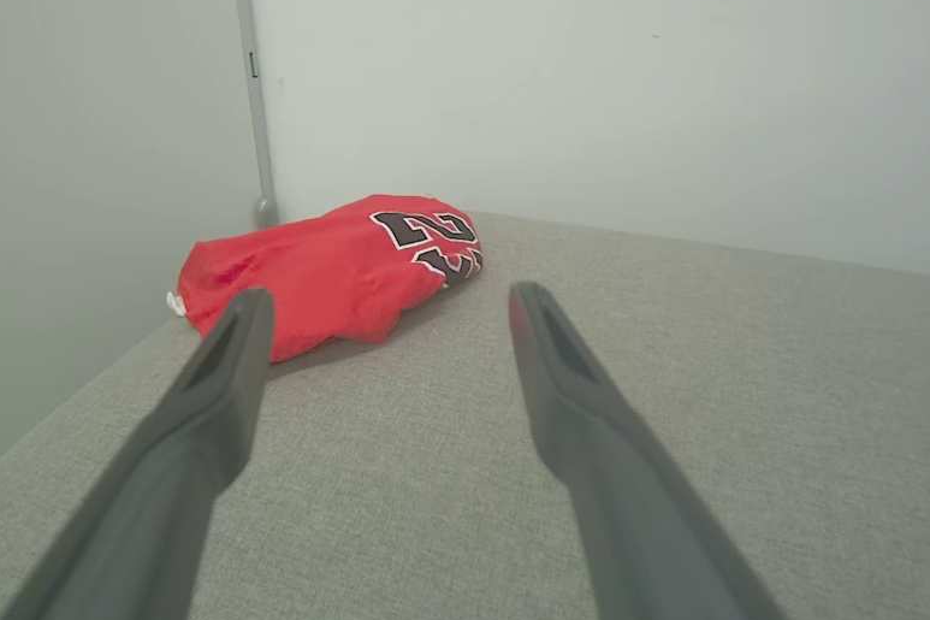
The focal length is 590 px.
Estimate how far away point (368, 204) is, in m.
0.50
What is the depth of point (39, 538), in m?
0.28
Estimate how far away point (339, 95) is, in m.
0.83
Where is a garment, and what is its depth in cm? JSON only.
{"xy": [325, 272], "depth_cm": 38.6}
